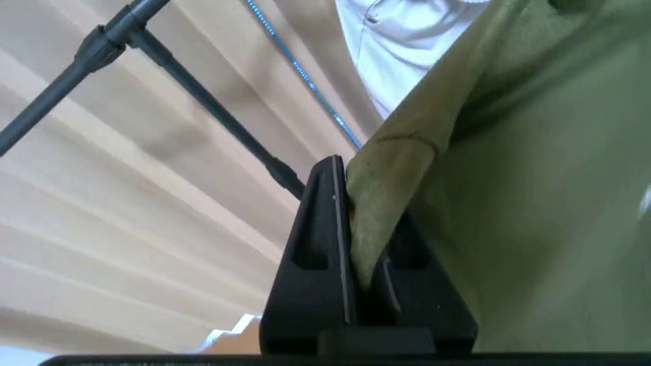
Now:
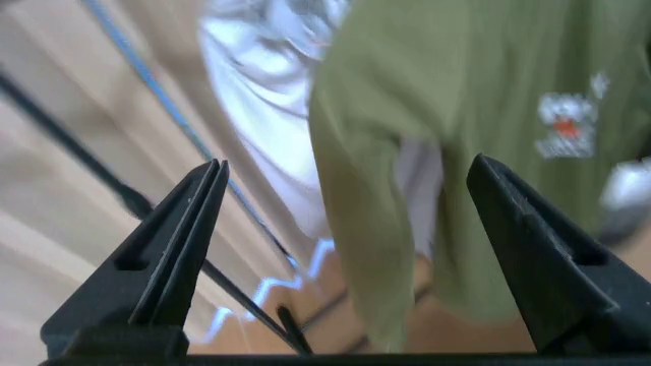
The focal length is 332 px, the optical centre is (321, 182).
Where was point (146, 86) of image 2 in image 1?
[282, 54]
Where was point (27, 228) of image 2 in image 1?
[194, 188]
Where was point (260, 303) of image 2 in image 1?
hidden
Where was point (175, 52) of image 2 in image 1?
[308, 16]
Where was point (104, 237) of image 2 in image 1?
[249, 197]
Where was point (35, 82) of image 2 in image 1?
[193, 62]
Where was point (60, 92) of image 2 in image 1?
[212, 68]
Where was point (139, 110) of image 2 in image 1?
[276, 79]
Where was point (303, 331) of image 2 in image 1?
hidden
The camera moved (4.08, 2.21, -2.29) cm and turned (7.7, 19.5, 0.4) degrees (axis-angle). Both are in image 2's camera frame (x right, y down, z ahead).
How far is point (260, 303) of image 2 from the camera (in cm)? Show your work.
Same point in image 1: hidden, so can't triangulate
Depth by eye ≈ 120.1 cm
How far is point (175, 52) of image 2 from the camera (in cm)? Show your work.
Same point in image 1: (308, 16)
Lens distortion: small
Corrected for the turn = (308, 16) rotated by (-7.7, -19.5, -0.4) degrees = (192, 60)
Disparity in x = 192 - 175 = 17 px
Pixels from centre = 192 - 321 = -129 px
Depth = (focal length × move right - pixels from centre × move ahead) / disparity = (332 × 4.08 - (-129) × (-2.29)) / 17 = (1354.56 - 295.41) / 17 = 1059.15 / 17 = 62.3 cm
